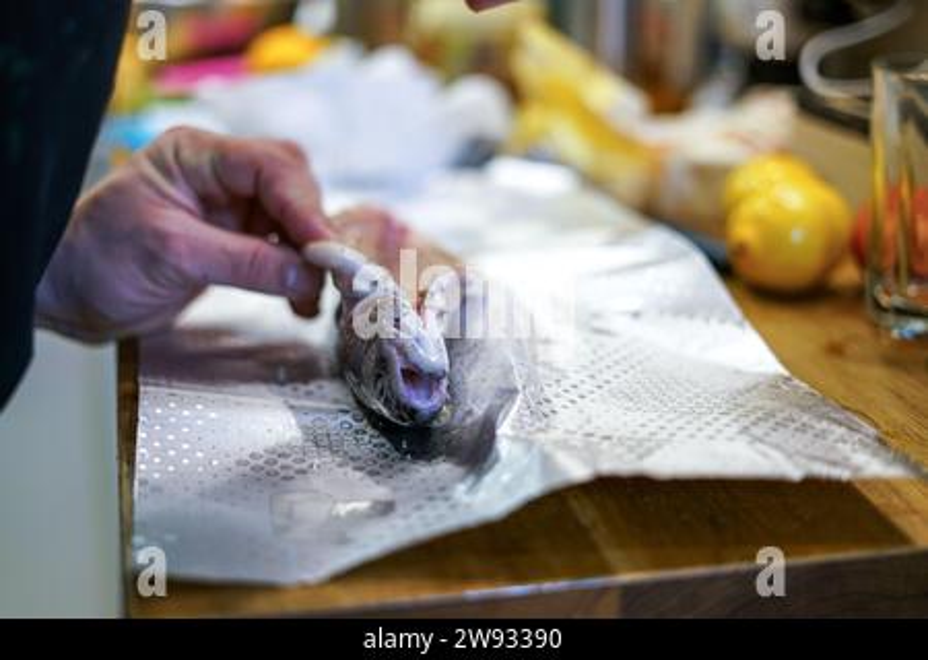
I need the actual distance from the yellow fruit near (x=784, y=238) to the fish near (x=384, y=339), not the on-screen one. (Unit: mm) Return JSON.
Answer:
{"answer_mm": 308}
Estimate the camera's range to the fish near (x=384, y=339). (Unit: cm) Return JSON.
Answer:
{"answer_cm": 83.2}
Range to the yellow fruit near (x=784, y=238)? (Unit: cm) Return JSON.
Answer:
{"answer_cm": 103.6}
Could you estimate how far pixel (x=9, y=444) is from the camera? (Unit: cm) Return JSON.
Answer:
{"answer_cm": 115.4}
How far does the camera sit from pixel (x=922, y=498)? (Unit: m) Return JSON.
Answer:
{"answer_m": 0.805}
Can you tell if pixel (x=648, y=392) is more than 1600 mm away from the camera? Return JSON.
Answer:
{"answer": false}
